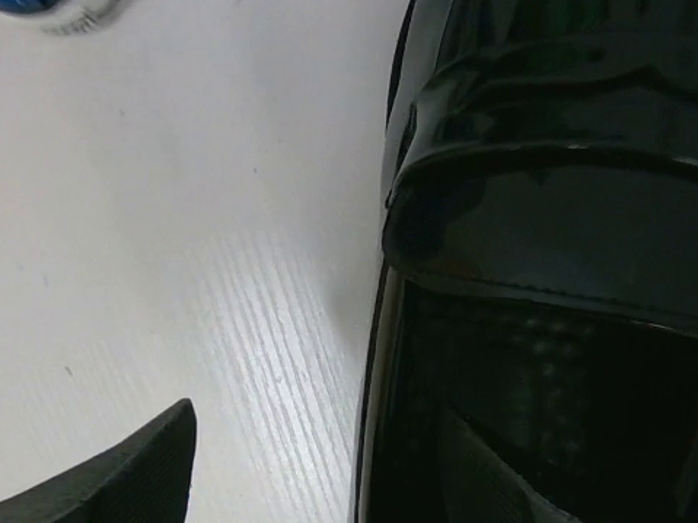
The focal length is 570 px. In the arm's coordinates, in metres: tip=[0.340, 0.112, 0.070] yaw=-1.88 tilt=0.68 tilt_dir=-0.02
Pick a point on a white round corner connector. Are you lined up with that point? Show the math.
White round corner connector: pixel (95, 3)
Spot straight below the gripper: (354, 350)
Offset right in the image ≈ -0.085 m
Offset up in the image ≈ 0.120 m
Image right, in the arm's axes = (cos(yaw), sin(yaw)) = (cos(-1.88), sin(-1.88)) = (-0.304, -0.953)
Image up, in the arm's axes = (-sin(yaw), cos(yaw)) = (0.953, -0.304)
Move = offset right × image right + offset up × image up = -0.085 × (-0.304, -0.953) + 0.120 × (0.953, -0.304) = (0.140, 0.045) m
New position = tip + move = (0.340, 0.112) + (0.140, 0.045) = (0.480, 0.157) m
Distance to move = √(0.140² + 0.045²) = 0.147 m
Lined up (within 0.02 m)? 0.147 ≥ 0.02, so no
